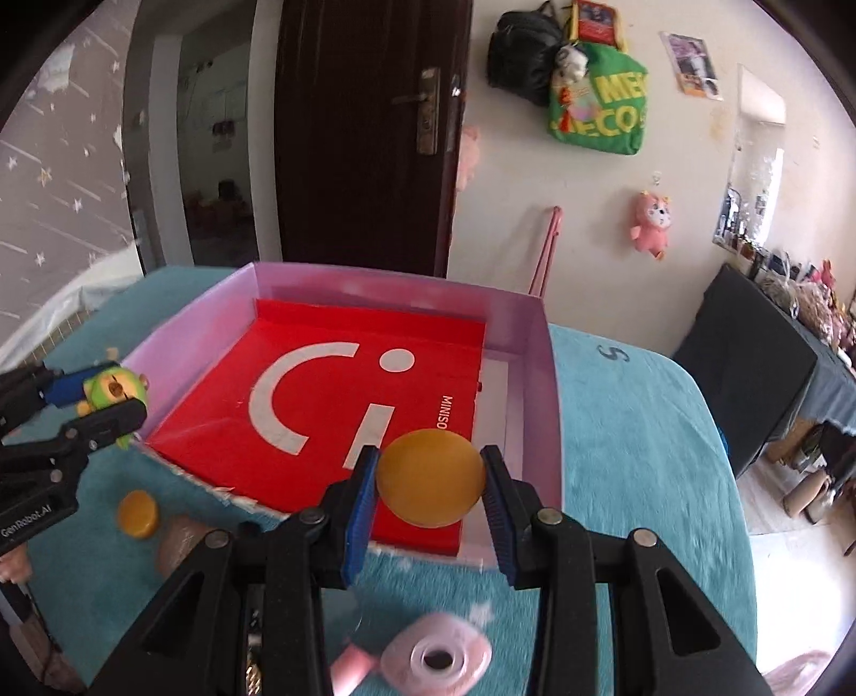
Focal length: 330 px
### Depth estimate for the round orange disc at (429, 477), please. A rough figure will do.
About 10 cm.

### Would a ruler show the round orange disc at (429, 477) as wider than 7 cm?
No.

